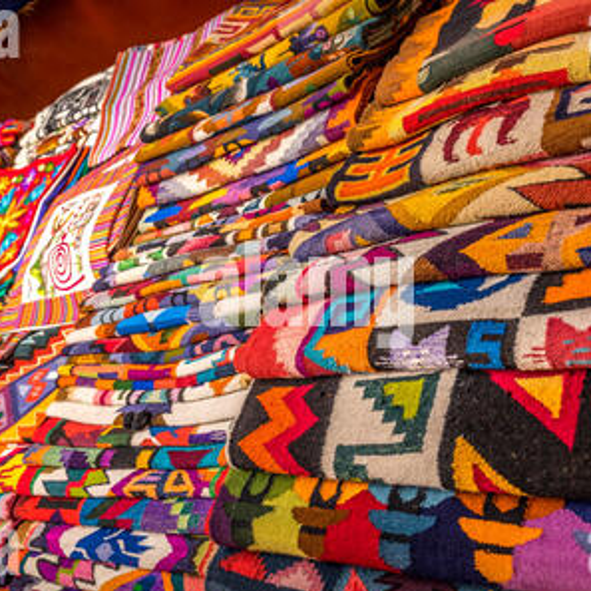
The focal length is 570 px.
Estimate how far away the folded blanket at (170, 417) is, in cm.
70.8
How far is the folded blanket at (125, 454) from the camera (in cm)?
70.8
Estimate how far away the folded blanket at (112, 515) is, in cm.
67.2
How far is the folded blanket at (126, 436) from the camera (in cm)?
73.3
